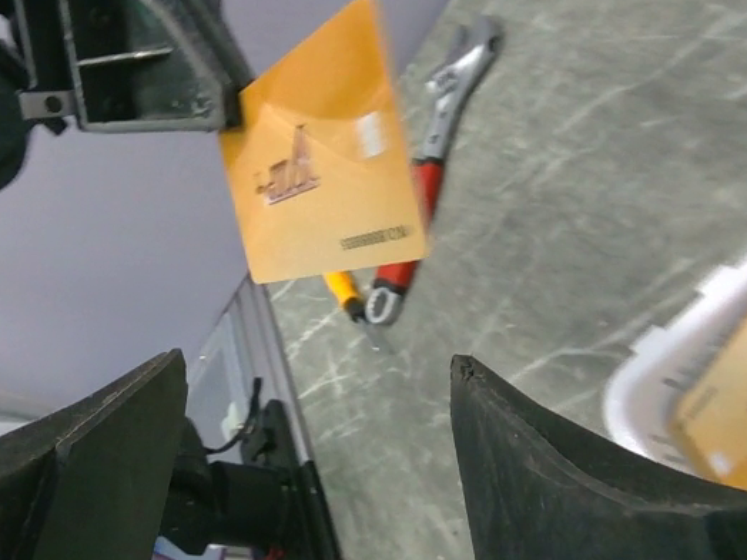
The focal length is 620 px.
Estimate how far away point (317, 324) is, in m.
0.57
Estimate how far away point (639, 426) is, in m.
0.25
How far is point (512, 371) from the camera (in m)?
0.36
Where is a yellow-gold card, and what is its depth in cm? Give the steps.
Location: (328, 205)
Opposite edges: (293, 50), (342, 270)
Size in the image = sqrt((342 - 293)**2 + (270 - 50)**2) = 225 px
Actual size ~ 5.6 cm
Depth = focal length * actual size / size in the image = 620 * 5.6 / 225 = 15.4 cm
